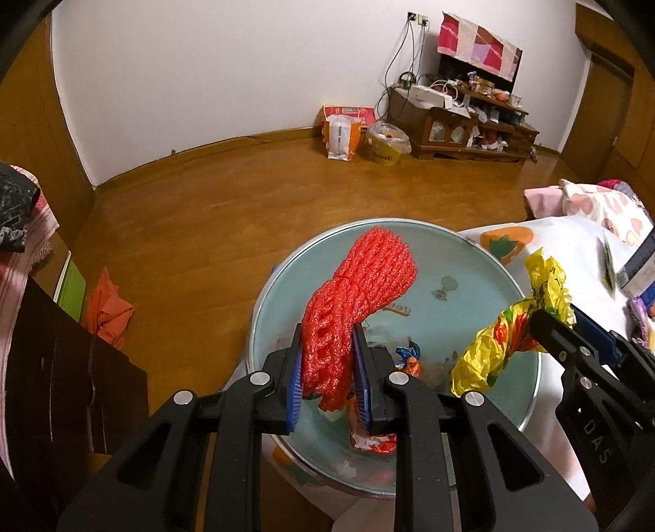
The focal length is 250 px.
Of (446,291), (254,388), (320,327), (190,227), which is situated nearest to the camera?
(254,388)

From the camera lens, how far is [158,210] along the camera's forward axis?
1179 mm

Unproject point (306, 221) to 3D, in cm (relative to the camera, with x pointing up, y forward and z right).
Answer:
(21.6, 113.2, -9.5)

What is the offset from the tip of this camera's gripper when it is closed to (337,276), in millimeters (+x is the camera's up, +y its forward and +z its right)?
(31, 3, 5)

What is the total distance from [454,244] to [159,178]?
182.8cm

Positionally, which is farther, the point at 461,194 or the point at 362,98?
the point at 362,98

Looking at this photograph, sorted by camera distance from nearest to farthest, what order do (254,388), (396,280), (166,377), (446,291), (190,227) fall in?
(254,388) → (396,280) → (446,291) → (166,377) → (190,227)

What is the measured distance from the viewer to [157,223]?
1.111 metres

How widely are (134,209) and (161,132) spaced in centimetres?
60.2

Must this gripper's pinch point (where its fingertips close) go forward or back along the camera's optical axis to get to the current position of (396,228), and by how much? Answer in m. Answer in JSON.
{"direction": "forward", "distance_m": 0.094}

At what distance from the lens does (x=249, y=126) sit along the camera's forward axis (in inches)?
59.76

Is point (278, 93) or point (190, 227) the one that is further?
point (278, 93)

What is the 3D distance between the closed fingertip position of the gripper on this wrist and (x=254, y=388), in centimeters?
6.4

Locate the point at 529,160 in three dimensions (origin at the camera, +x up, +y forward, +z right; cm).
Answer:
(123.2, 197.7, 229.4)

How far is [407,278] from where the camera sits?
14.7 centimetres

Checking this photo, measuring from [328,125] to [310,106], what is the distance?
1.171 feet

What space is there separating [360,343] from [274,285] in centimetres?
10.0

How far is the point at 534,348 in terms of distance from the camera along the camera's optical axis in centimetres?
11.2

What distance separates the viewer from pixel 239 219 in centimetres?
113.1

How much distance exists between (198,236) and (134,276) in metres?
0.365

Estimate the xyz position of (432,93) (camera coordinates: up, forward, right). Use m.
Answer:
(1.084, 1.188, 0.645)

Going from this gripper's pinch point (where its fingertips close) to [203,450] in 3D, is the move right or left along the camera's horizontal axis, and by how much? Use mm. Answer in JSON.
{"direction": "left", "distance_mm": 37}

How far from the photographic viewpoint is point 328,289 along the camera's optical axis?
0.400ft

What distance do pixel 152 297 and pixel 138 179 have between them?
117.6 cm

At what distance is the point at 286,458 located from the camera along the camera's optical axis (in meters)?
0.278

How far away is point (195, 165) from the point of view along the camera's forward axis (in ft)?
4.775
